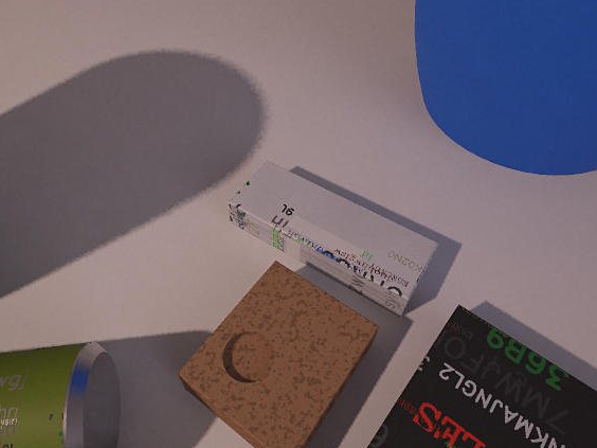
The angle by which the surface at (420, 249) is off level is 0°.
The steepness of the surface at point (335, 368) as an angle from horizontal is 0°.
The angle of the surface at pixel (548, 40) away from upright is 4°.
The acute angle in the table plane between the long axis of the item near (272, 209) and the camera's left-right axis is 32°.
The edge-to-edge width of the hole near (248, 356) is 0.9 in.
